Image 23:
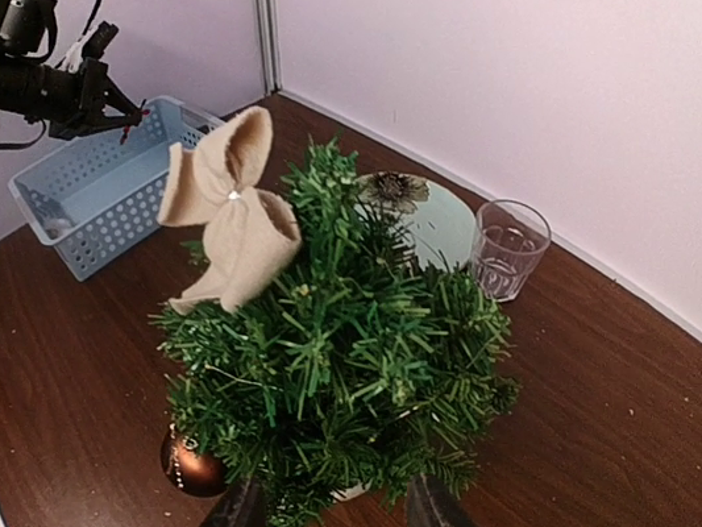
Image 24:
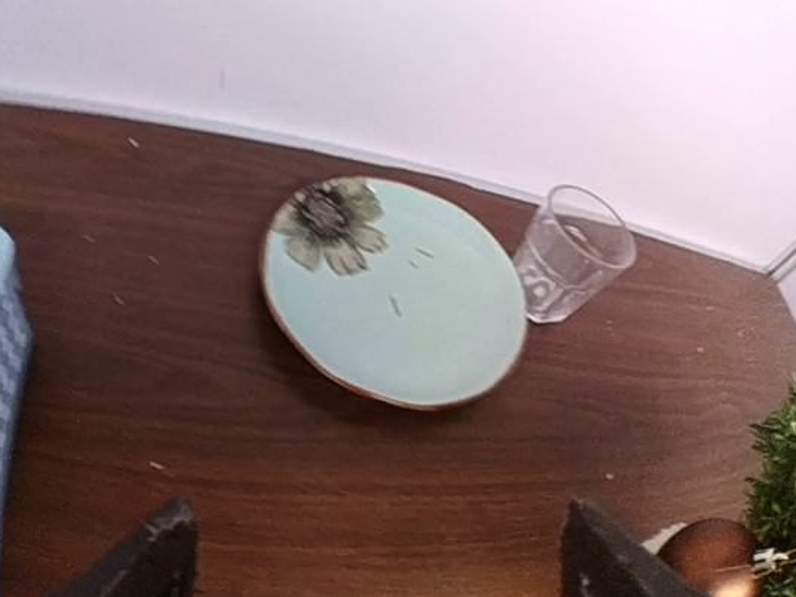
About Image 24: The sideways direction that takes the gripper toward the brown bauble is right.
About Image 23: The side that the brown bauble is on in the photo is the left.
